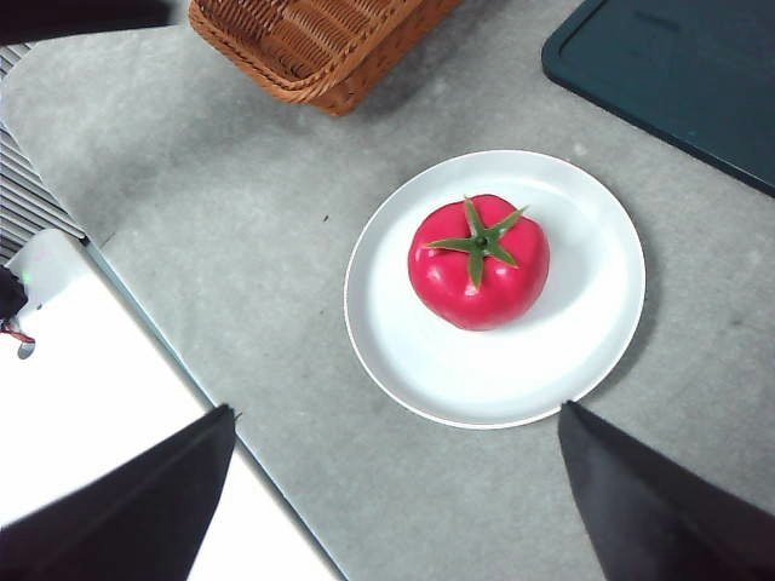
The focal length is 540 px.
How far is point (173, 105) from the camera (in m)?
0.528
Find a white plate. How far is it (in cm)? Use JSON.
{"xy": [506, 375], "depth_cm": 32.9}
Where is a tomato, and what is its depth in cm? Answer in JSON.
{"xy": [477, 254], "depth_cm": 29.5}
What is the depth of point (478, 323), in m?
0.308
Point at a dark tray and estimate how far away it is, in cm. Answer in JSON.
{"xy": [684, 69], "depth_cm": 36.2}
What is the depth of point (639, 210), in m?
0.342
